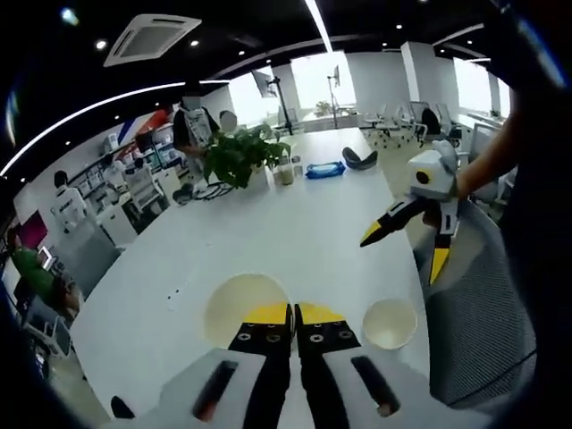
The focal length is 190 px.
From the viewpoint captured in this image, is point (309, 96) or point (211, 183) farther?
point (309, 96)

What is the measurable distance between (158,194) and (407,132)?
17.623 ft

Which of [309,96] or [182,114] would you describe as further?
[309,96]

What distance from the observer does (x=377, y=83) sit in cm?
396.1

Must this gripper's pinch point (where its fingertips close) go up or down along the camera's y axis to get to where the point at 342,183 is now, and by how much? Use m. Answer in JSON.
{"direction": "up", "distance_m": 0.172}

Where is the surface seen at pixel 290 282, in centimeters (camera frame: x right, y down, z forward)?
(-0.1, 15.4, 40.1)

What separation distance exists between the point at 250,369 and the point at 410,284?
386 mm

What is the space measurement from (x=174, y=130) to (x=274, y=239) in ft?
4.531

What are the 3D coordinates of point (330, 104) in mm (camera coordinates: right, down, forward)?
(908, -2505, 3743)

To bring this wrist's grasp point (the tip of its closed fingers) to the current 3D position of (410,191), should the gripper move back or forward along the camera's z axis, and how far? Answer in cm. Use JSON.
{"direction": "forward", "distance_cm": 14.9}

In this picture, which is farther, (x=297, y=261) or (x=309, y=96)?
(x=309, y=96)

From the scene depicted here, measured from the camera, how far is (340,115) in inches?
120.12

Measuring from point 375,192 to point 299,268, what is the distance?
406 mm

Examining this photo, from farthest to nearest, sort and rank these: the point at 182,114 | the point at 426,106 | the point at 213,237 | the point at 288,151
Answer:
the point at 426,106, the point at 182,114, the point at 288,151, the point at 213,237

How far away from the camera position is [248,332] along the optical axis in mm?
70

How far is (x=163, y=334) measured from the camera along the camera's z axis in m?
0.309

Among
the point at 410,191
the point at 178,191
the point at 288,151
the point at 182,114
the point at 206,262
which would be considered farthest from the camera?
the point at 182,114

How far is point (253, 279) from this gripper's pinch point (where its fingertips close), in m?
0.025

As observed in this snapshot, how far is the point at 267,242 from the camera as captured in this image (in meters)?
0.538

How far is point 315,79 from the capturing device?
440.0cm

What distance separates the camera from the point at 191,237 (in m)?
0.656

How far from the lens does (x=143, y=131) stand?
4.142 m

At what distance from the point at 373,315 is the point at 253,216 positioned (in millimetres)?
546

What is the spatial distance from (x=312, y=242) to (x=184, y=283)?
1.261 feet

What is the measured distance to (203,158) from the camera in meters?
1.405

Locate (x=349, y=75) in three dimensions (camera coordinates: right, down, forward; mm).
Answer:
(1652, -3903, 4106)

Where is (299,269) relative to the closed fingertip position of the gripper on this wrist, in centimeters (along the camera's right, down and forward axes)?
(2.4, 8.1, 30.5)
